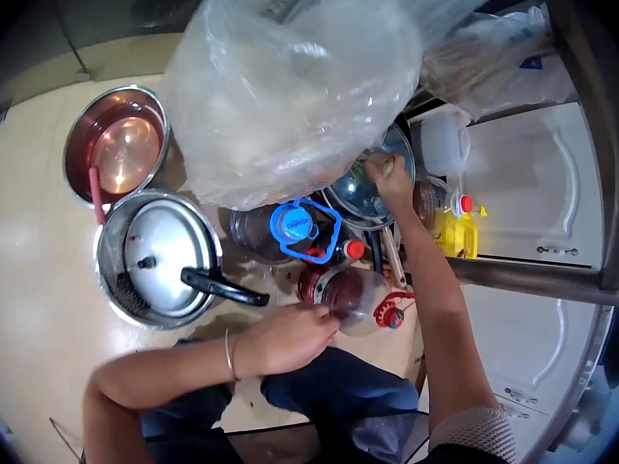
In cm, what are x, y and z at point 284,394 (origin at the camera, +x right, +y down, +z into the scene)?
(-6.5, 42.4, 51.3)

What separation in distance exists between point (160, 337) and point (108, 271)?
10.07 inches

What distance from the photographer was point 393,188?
390 mm

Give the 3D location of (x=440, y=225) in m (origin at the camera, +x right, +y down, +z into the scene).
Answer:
(0.381, -0.020, 0.620)

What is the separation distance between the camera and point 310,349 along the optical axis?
0.230 meters

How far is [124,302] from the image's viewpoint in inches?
16.53

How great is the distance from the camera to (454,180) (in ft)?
2.338

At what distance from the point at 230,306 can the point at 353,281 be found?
1.094 feet

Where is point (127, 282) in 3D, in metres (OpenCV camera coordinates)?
(-0.462, 0.125, 0.463)

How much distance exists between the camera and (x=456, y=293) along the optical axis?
0.279 metres

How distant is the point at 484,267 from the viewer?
339 millimetres

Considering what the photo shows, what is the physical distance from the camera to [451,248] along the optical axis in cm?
62.9

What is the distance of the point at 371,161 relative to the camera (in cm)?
44.5

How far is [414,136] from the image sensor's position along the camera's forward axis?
72.1cm
